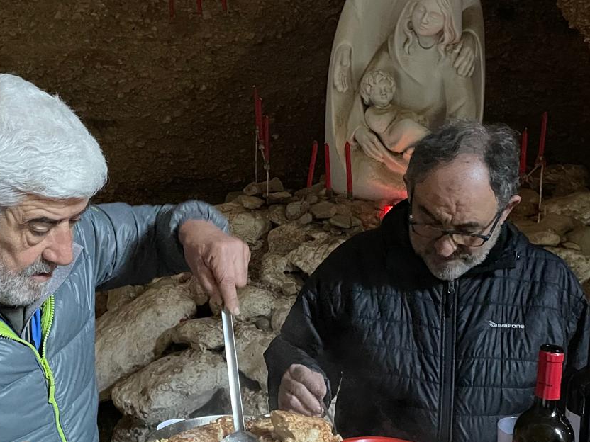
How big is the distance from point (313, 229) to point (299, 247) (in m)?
0.18

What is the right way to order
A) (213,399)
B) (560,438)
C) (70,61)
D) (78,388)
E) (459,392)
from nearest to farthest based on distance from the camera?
(560,438) → (78,388) → (459,392) → (213,399) → (70,61)

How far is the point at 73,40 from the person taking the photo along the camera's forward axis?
5334 mm

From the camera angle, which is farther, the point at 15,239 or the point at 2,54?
the point at 2,54

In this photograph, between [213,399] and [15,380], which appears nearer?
[15,380]

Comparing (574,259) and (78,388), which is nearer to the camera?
(78,388)

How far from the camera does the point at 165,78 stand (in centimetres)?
555

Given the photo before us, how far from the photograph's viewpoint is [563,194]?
4643 mm

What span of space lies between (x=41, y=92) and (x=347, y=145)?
284 centimetres

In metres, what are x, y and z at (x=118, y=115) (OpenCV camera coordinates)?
(-1.21, -0.73, 5.78)

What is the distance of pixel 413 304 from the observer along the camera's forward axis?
2261 mm

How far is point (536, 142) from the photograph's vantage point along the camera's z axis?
5.61m

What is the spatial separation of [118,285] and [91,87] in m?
3.74

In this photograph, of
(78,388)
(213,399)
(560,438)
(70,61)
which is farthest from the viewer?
(70,61)

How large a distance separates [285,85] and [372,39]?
4.51ft

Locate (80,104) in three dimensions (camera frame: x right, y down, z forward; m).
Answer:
(-1.46, -0.79, 5.71)

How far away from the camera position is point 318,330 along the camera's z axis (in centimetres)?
237

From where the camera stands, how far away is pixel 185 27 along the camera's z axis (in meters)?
5.36

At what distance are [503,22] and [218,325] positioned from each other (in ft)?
9.40

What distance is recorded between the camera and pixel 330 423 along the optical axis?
1634 mm

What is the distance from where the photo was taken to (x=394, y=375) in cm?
226

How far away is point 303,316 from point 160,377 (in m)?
1.47

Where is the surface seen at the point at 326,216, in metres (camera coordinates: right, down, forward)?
(0.15, -0.02, 4.22)
